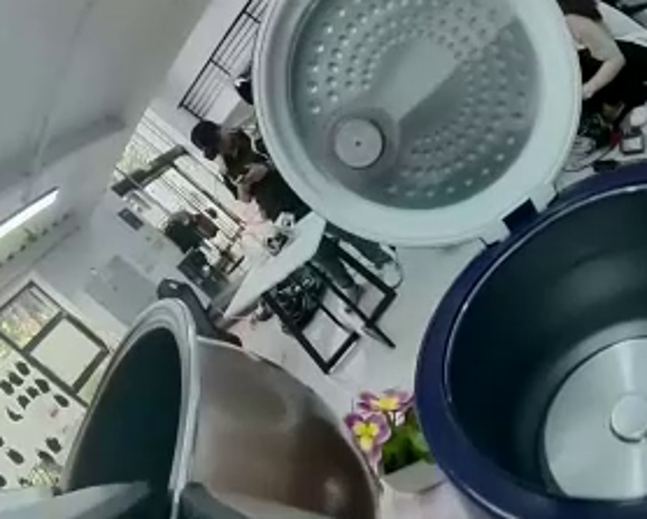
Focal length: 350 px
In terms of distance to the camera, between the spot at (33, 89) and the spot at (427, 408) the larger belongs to the spot at (33, 89).
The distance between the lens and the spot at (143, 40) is 286 centimetres.
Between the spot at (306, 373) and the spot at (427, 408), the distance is 228 centimetres.
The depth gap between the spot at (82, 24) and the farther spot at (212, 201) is 240 centimetres.
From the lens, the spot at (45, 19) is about 158 centimetres away.
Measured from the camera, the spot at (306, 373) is 242 centimetres away.
